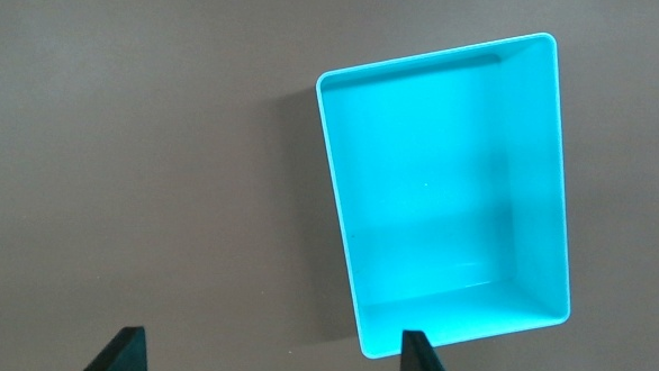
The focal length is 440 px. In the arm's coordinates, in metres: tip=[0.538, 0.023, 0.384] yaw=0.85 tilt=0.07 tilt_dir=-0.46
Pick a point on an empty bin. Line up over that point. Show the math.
Empty bin: pixel (439, 191)
Where the gripper would land: (289, 173)
Offset right in the picture ≈ 0.190 m
Offset up in the picture ≈ -0.026 m
Picture right, in the arm's axes = (cos(yaw), sin(yaw)) = (cos(0.85), sin(0.85)) = (0.660, 0.751)
Picture up, in the arm's axes = (-sin(yaw), cos(yaw)) = (-0.751, 0.660)
Move = offset right · picture right + offset up · picture up = 0.190 · (0.660, 0.751) + (-0.026) · (-0.751, 0.660) = (0.145, 0.126) m
Goal = tip + move = (0.538, 0.023) + (0.145, 0.126) = (0.683, 0.149) m
Distance to move = √(0.145² + 0.126²) = 0.192 m
Already lined up (within 0.02 m)? 0.192 ≥ 0.02, so no
